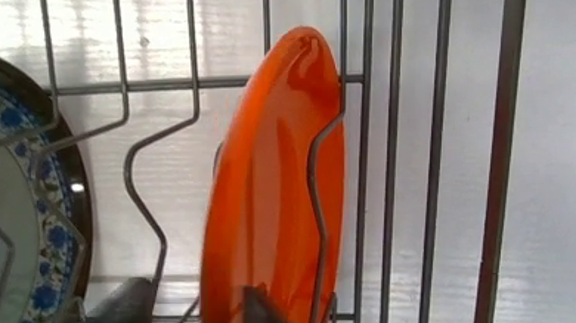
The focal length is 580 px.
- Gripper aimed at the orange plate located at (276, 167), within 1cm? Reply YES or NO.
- NO
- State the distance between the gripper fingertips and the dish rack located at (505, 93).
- 18.3cm
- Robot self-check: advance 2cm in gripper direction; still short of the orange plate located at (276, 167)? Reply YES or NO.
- YES
